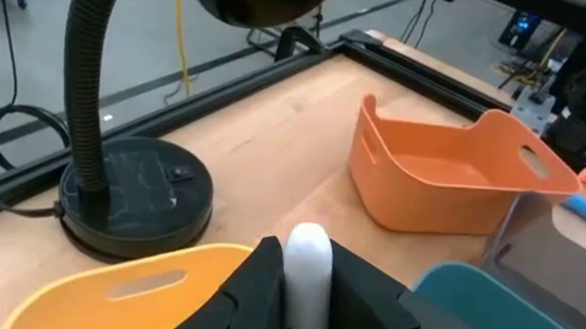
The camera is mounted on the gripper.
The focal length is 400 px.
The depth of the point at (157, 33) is 255.6 cm.
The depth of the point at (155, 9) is 282.5 cm.
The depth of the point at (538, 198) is 36.5 cm.
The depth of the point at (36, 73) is 191.4 cm.
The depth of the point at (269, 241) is 10.3 cm.
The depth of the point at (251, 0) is 29.1 cm.
